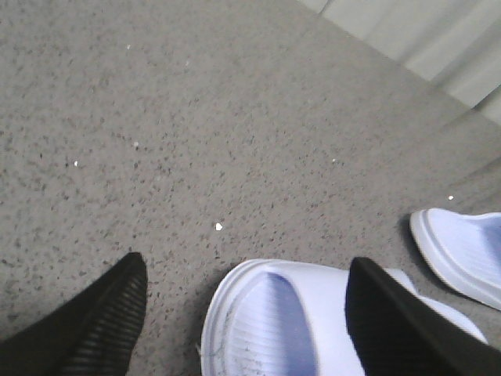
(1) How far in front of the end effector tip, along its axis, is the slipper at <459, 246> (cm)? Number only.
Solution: 21.4
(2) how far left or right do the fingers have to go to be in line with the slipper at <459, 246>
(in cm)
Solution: right: 19.7
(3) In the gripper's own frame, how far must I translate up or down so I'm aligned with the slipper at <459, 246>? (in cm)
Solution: down: 11.9
